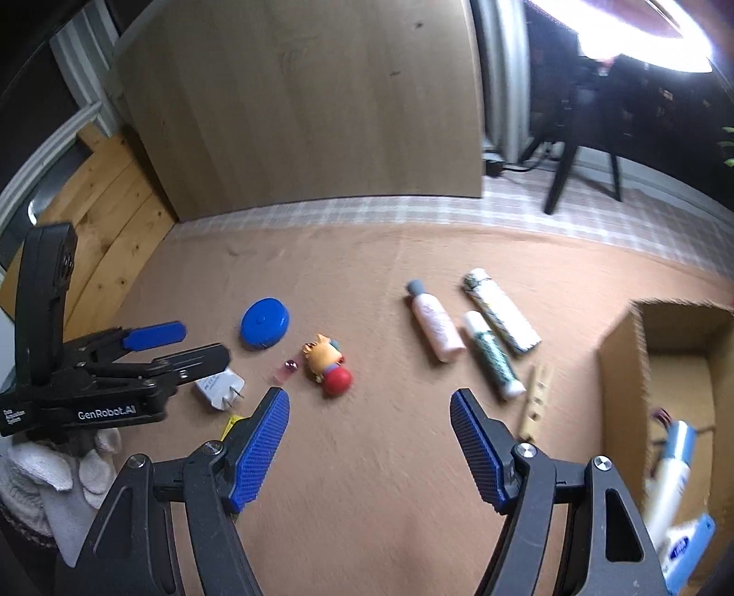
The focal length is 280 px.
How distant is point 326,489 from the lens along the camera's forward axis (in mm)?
172

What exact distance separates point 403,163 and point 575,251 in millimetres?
206

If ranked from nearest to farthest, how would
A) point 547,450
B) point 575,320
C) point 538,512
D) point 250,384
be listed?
point 538,512
point 547,450
point 575,320
point 250,384

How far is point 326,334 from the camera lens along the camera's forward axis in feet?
0.78

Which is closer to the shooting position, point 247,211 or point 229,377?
point 229,377

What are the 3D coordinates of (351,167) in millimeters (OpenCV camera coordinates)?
(-20, -180, 305)

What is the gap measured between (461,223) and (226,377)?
10.50 inches

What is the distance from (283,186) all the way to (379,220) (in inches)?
6.18

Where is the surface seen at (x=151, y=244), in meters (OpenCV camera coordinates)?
(-0.436, -0.147, 0.433)

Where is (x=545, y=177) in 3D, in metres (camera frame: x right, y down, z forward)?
(0.233, -0.184, 0.285)

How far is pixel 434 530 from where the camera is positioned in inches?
5.54

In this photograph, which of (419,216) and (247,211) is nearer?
(419,216)

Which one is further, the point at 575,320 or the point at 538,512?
the point at 575,320

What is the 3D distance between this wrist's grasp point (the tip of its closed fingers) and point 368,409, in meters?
0.07

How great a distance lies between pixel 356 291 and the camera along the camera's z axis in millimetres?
253

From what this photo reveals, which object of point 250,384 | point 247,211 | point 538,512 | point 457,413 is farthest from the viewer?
point 247,211

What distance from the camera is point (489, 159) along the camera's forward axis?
1.049ft

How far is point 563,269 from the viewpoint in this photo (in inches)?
8.33

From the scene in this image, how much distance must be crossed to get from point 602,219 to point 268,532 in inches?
17.86

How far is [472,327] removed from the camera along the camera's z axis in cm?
19.5

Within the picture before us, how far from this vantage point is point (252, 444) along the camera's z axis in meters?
0.08

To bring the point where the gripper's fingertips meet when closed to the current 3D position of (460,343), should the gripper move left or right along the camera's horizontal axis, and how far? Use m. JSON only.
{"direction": "right", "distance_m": 0.062}

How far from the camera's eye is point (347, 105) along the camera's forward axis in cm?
24.3

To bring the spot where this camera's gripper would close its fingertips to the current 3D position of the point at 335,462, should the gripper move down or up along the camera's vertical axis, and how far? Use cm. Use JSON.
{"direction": "down", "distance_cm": 6.7}

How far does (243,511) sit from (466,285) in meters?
0.26

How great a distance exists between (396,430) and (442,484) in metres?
0.05

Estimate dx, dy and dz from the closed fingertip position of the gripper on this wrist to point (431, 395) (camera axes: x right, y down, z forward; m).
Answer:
(0.043, 0.019, 0.061)
